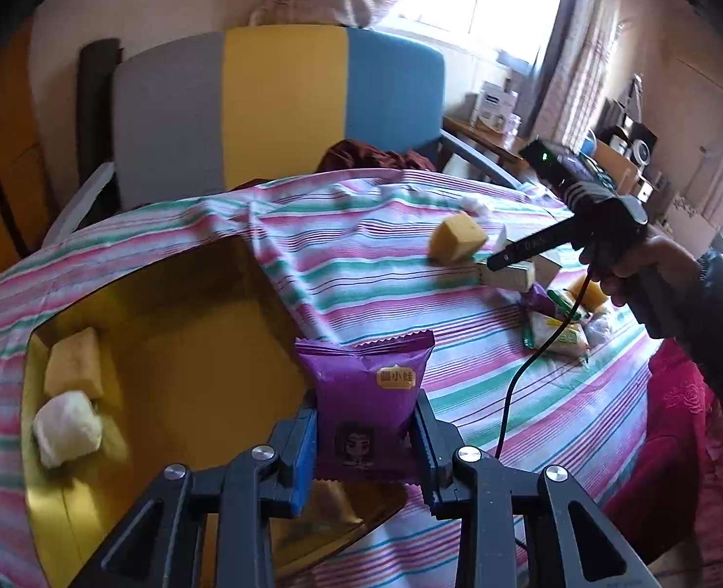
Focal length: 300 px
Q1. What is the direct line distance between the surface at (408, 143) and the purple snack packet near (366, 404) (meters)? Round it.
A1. About 1.04 m.

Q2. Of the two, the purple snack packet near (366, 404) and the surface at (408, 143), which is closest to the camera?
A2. The purple snack packet near (366, 404).

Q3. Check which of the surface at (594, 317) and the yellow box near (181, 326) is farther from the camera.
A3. The surface at (594, 317).

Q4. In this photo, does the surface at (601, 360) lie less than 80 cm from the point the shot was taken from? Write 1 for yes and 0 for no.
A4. 1

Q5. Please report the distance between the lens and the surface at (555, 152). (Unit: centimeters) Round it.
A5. About 20 cm.

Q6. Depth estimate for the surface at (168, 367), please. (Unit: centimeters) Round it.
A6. About 23 cm.

